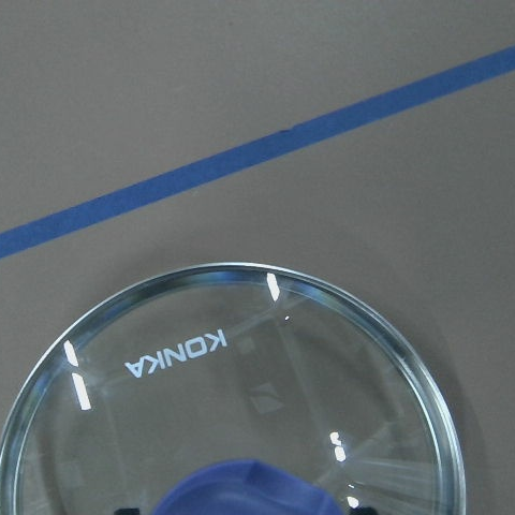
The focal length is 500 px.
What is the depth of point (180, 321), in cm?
20.5
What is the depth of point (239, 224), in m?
0.211
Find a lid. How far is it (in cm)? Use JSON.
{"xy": [231, 388], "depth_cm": 20.4}
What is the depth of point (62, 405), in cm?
20.2
